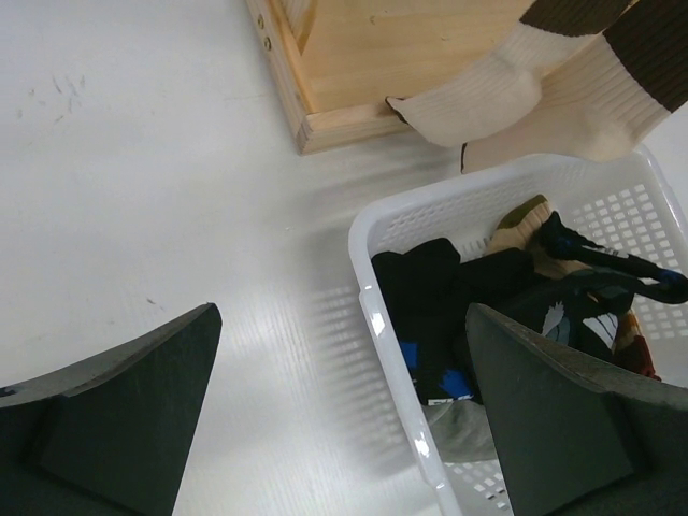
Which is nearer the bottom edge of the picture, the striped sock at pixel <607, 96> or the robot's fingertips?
The robot's fingertips are closer to the bottom edge than the striped sock at pixel <607, 96>.
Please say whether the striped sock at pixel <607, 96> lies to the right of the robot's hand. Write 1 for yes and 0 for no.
1
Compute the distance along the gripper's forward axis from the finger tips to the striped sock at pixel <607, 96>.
205 millimeters ahead.
